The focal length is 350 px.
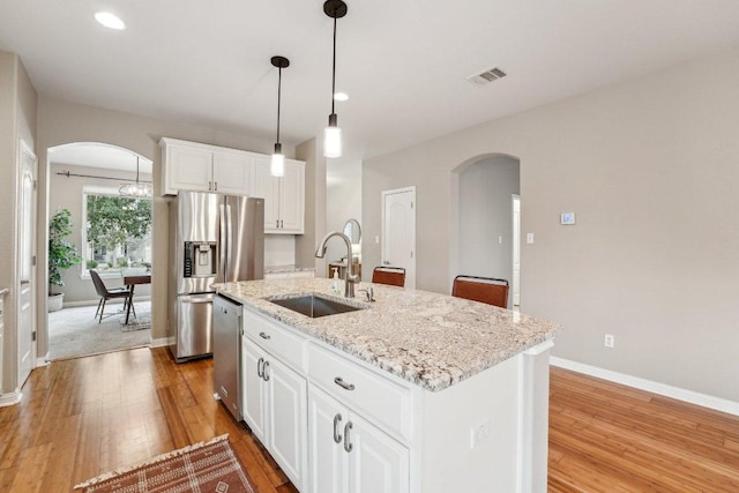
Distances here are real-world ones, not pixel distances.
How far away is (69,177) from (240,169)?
458cm

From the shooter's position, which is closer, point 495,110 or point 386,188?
point 495,110

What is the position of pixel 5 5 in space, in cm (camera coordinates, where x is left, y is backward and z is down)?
(221, -210, -146)

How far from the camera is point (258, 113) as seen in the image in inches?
150

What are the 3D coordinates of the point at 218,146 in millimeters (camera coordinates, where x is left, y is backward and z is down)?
(1906, -4367, -1270)

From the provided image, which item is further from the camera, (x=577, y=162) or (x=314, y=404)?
(x=577, y=162)

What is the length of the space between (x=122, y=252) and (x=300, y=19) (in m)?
6.89

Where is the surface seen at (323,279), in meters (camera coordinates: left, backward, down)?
(0.40, -3.02, 0.29)

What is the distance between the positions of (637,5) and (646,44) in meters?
0.55

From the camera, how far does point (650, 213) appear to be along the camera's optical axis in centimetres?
289

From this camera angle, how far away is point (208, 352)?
363cm

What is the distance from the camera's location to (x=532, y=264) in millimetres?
3656

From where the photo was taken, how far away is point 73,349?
388 centimetres

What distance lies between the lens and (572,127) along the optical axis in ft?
11.0

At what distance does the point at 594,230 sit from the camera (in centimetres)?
321

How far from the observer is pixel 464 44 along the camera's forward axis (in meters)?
2.48

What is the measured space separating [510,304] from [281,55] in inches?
175

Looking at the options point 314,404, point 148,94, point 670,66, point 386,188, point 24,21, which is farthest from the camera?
point 386,188

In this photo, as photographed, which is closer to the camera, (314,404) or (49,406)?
(314,404)

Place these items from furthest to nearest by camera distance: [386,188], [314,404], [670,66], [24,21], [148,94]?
1. [386,188]
2. [148,94]
3. [670,66]
4. [24,21]
5. [314,404]

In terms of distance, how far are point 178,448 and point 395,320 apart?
1.60m

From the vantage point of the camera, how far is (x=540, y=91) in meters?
3.24

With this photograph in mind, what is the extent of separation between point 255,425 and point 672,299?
3.26 meters
